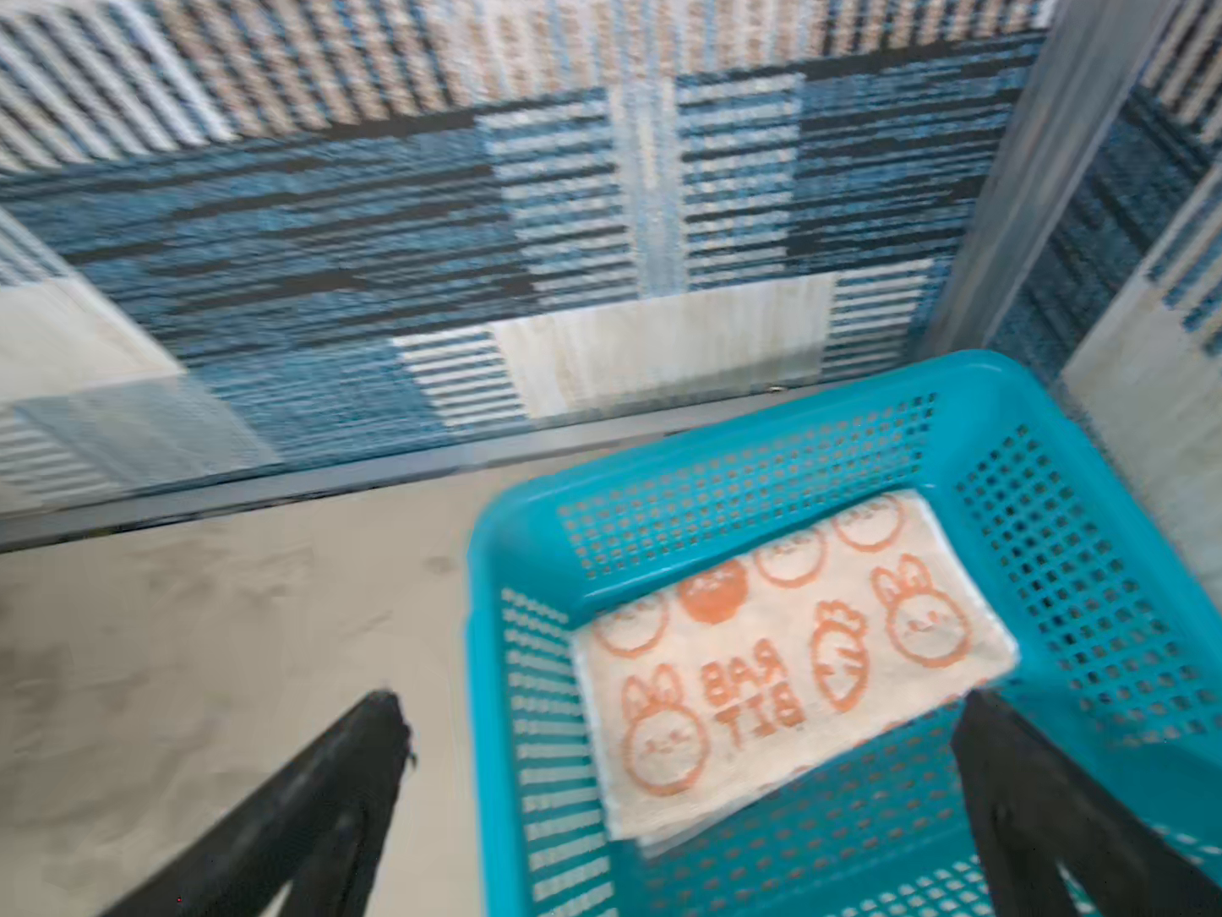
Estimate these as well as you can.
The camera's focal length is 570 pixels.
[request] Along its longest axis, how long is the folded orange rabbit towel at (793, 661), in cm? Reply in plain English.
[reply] At its longest, the folded orange rabbit towel at (793, 661) measures roughly 25.7 cm.
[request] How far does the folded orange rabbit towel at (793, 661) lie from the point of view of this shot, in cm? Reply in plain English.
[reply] The scene depth at the folded orange rabbit towel at (793, 661) is 35.8 cm.
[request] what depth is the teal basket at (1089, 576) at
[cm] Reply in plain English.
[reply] From where the picture was taken, the teal basket at (1089, 576) is about 32.4 cm away.
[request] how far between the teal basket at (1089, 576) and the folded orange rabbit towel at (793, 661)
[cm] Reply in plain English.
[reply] The direct distance between the teal basket at (1089, 576) and the folded orange rabbit towel at (793, 661) works out to 17.5 cm.
